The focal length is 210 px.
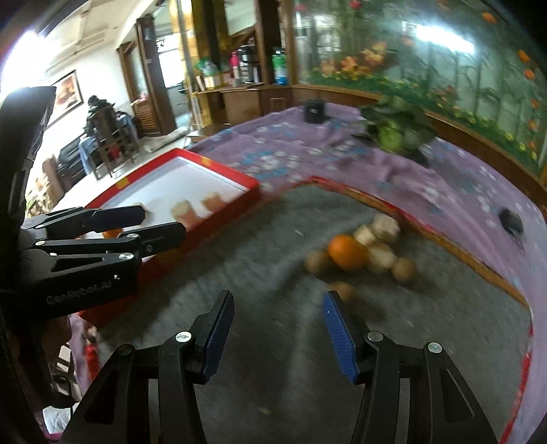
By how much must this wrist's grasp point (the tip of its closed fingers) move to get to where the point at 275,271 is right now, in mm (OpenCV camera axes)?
(-1, -11, 59)

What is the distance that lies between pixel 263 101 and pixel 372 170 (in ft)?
4.46

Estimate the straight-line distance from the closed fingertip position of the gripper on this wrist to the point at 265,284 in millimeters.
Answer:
51

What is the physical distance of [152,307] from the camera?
0.549ft

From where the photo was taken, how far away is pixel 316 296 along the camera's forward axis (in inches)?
6.66

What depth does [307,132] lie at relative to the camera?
0.42m

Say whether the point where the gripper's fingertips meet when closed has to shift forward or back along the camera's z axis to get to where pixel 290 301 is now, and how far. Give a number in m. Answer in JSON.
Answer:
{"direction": "forward", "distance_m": 0.039}

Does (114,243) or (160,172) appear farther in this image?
(160,172)

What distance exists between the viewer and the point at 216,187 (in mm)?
292

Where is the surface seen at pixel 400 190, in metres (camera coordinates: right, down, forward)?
(0.173, -0.074, 0.250)

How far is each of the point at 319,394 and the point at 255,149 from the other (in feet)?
1.28

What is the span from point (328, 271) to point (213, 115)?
7.392ft

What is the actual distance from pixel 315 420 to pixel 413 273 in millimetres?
140

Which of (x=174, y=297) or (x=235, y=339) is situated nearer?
(x=235, y=339)

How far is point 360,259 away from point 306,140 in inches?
12.37

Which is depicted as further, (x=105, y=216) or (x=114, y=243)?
(x=105, y=216)

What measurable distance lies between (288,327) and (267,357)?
0.095 feet

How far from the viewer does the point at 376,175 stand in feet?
0.93

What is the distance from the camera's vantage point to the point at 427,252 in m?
0.18

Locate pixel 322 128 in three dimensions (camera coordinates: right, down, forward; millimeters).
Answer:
(109, -269, 433)

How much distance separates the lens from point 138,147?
2690 mm

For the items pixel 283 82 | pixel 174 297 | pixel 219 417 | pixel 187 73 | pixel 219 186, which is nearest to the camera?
pixel 219 417

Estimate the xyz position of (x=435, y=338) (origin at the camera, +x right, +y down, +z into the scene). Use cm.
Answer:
(13.6, 8.1, 12.8)

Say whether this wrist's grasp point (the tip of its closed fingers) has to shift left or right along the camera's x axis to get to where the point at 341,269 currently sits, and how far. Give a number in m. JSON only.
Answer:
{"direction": "right", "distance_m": 0.058}

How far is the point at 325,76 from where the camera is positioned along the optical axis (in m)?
1.04

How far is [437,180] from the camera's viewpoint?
26.7cm

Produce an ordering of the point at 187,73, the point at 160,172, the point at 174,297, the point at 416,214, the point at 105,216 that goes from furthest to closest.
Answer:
the point at 187,73 > the point at 160,172 > the point at 416,214 > the point at 174,297 > the point at 105,216
